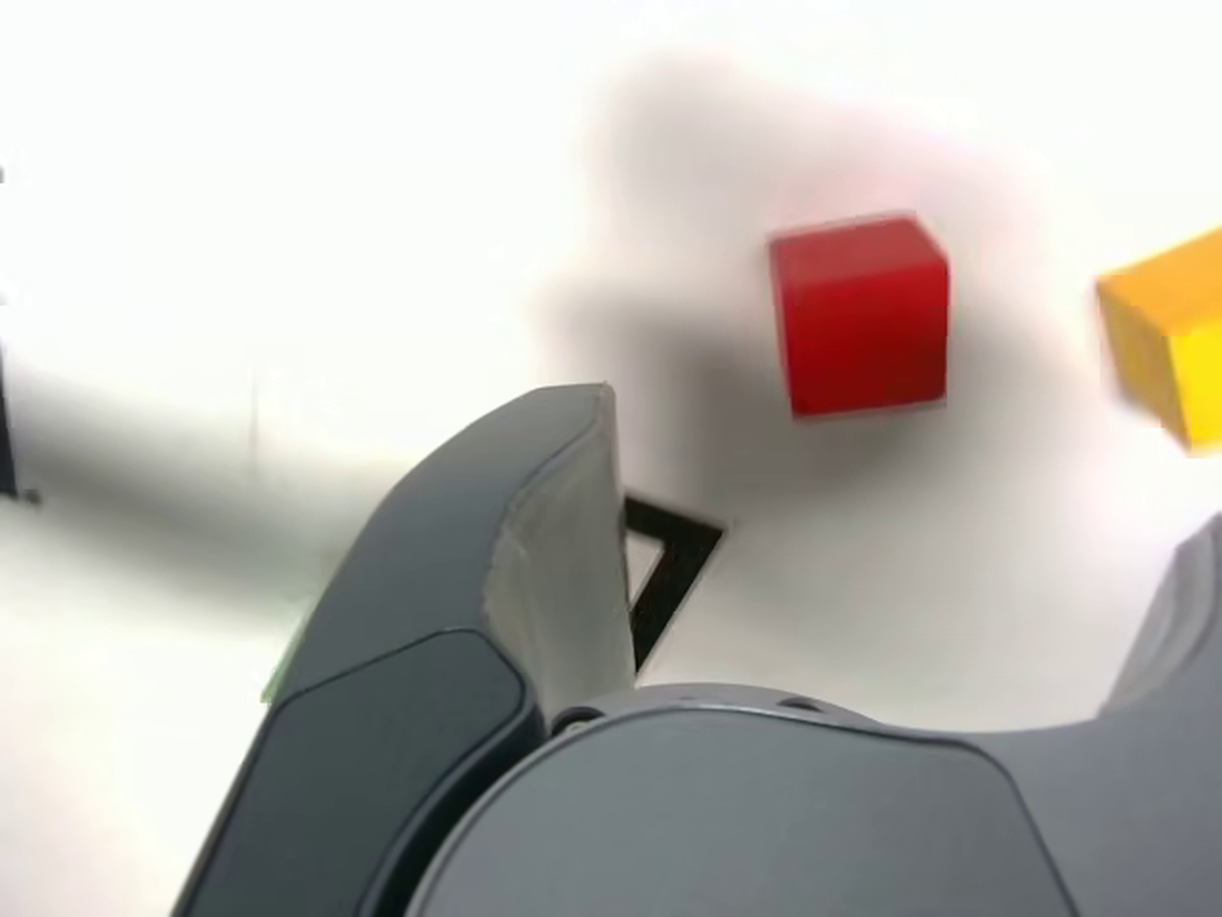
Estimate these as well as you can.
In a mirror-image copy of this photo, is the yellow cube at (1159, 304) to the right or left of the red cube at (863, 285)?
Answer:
left
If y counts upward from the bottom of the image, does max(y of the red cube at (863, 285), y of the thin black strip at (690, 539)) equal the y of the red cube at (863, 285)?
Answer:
yes
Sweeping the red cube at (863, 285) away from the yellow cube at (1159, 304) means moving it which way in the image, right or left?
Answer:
left
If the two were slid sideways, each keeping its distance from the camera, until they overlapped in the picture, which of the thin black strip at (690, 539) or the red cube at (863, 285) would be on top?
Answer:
the red cube
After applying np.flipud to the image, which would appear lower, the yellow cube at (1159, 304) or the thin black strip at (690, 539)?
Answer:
the yellow cube
